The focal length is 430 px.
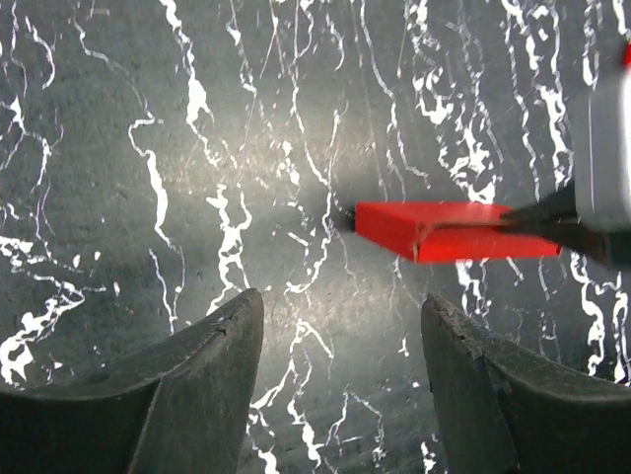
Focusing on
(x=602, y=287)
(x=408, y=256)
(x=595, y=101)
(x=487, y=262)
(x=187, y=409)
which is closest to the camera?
(x=187, y=409)

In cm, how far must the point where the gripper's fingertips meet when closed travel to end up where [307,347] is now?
18.4

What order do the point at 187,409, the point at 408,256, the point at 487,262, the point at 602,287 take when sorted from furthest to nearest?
the point at 602,287, the point at 487,262, the point at 408,256, the point at 187,409

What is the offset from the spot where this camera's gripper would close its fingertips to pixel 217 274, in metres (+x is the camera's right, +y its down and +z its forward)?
(-0.076, 0.006, 0.151)

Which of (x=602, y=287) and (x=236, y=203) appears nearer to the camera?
(x=236, y=203)

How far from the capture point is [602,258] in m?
0.167

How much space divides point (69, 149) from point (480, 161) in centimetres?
30.9

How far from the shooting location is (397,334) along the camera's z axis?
1.129ft

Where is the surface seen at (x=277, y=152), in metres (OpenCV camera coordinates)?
(-0.026, -0.060, 0.310)

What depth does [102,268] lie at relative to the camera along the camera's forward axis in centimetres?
27.9

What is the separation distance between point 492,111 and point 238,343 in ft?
1.103

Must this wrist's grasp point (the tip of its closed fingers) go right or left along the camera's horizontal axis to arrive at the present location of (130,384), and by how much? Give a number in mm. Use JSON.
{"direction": "left", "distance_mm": 37}

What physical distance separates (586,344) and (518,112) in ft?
0.798

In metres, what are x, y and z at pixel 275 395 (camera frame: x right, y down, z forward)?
(-0.029, 0.117, 0.315)

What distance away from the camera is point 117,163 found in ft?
0.916

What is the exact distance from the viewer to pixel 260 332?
143 millimetres

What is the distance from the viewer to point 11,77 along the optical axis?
0.856 ft

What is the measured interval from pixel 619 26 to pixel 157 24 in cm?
43.8

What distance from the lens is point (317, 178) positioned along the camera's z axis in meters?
0.320

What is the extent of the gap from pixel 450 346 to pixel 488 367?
0.091ft

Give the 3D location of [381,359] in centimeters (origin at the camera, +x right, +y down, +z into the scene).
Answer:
(5.3, 9.9, 34.0)

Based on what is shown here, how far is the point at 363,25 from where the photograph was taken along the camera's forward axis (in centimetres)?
32.6

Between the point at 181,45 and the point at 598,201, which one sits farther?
the point at 181,45

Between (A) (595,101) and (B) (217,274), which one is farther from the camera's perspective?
(B) (217,274)

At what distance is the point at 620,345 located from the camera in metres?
0.427

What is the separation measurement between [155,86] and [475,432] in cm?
27.8

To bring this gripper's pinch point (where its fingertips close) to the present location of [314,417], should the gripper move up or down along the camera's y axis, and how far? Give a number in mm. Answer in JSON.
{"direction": "down", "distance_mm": 118}
